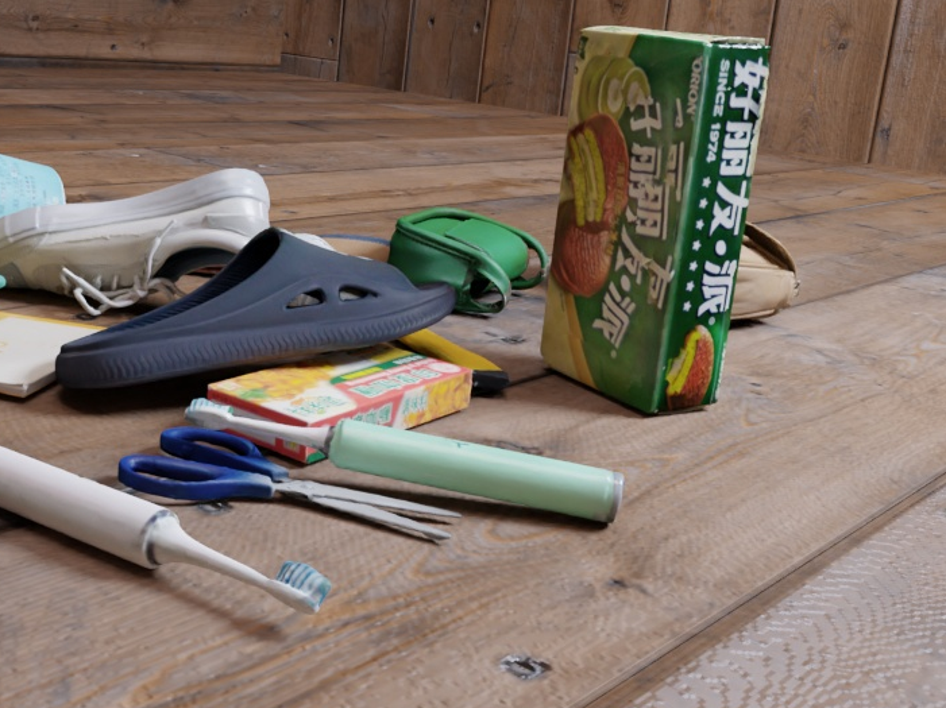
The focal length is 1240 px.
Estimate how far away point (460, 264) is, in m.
1.021
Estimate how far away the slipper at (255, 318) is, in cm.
76.8
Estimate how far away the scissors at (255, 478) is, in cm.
62.1
